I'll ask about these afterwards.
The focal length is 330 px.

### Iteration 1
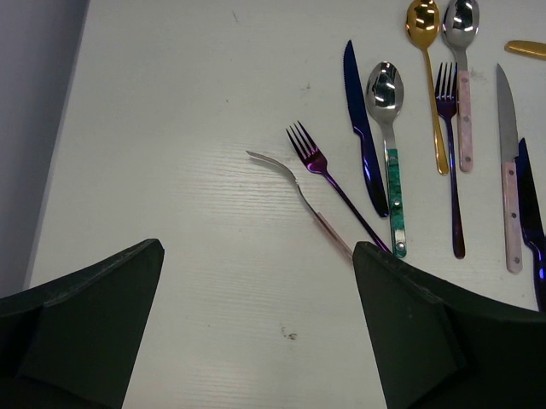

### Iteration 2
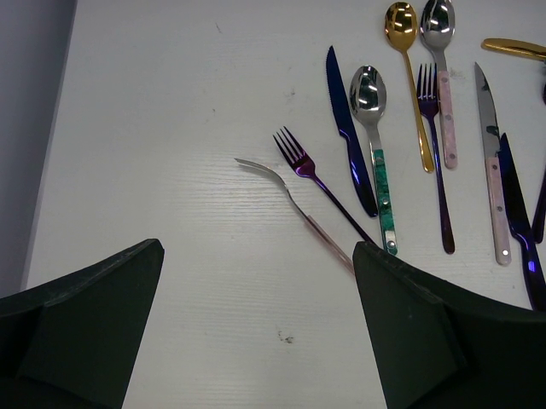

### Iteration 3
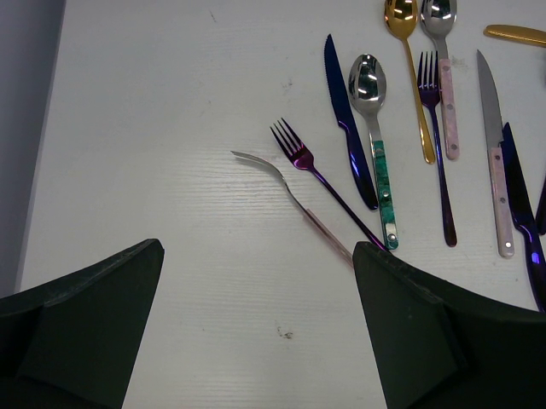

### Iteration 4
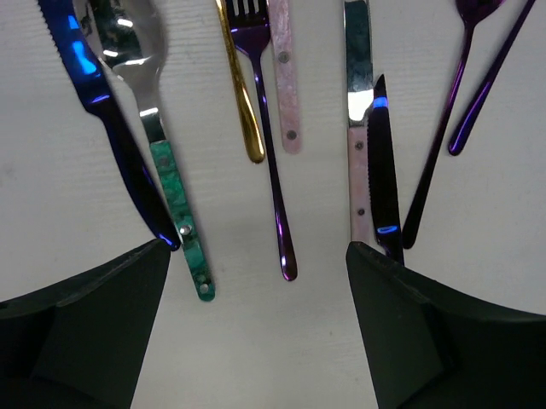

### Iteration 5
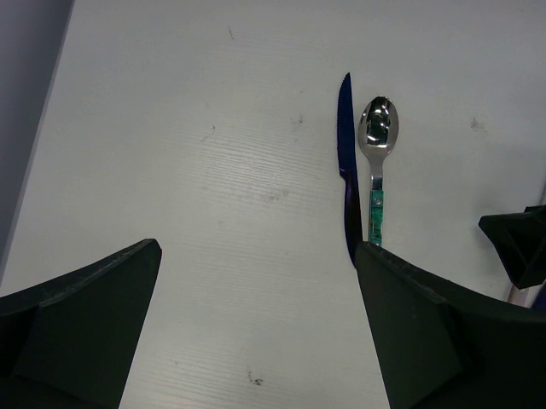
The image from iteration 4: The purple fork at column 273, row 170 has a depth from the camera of 22 cm.
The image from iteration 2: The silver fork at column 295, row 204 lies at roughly 36 cm from the camera.
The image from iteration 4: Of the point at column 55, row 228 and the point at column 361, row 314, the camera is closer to the point at column 361, row 314.
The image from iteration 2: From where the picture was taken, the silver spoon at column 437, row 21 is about 38 cm away.
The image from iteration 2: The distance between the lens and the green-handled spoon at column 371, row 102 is 36 cm.
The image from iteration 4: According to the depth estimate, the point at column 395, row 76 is 21 cm from the camera.
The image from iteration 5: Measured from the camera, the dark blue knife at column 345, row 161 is 35 cm away.
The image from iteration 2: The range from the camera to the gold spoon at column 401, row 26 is 38 cm.
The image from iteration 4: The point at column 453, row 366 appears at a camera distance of 7 cm.
